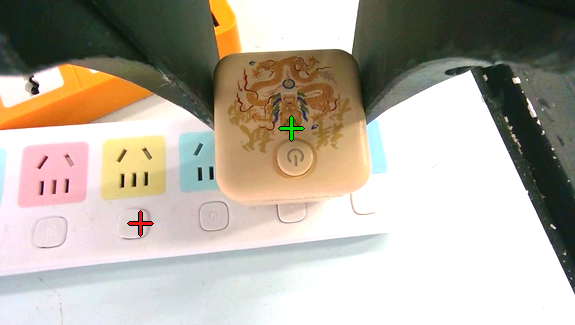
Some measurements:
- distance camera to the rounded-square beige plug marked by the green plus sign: 10.5 cm
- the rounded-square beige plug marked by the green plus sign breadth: 5.6 cm
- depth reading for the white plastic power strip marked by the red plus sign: 15.3 cm
